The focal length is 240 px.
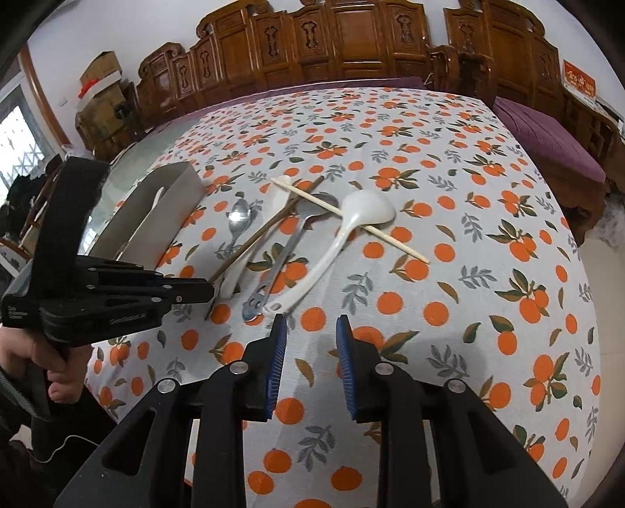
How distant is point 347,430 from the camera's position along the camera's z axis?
0.135 meters

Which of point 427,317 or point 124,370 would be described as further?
point 124,370

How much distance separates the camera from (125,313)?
107 millimetres

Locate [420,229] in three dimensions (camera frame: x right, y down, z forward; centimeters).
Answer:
(10.7, -3.3, 21.7)

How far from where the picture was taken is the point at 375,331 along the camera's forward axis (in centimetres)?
17.3

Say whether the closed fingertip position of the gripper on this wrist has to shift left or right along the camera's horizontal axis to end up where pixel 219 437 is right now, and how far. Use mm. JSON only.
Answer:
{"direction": "left", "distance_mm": 25}

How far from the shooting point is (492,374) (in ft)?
0.422

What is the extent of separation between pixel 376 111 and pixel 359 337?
43.1cm

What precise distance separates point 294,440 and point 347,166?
1.000 feet

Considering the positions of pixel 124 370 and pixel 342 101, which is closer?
pixel 124 370

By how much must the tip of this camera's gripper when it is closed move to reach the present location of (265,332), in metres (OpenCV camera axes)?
(-0.039, 0.020, 0.061)

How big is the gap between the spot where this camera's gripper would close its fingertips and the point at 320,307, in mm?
65

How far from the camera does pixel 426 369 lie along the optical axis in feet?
0.483

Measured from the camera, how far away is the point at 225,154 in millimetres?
402

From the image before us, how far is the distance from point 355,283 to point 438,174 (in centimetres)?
18.6

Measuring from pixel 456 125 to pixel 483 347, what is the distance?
1.292ft

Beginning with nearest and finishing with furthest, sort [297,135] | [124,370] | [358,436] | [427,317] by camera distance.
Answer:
[358,436], [427,317], [124,370], [297,135]

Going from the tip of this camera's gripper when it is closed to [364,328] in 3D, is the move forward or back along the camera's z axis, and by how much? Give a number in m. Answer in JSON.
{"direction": "forward", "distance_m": 0.047}

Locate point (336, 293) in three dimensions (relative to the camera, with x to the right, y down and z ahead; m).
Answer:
(0.021, 0.024, 0.198)

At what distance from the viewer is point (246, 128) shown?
0.463m

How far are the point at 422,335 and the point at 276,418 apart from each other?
12.4 cm

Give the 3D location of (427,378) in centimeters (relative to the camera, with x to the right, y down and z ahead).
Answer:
(8.3, 8.2, 14.3)

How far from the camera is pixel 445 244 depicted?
0.202m

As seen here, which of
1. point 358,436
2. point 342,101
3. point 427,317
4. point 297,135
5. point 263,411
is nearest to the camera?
point 263,411

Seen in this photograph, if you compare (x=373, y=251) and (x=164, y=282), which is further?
(x=373, y=251)

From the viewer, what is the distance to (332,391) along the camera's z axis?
0.154 meters

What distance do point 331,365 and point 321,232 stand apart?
12.9 cm
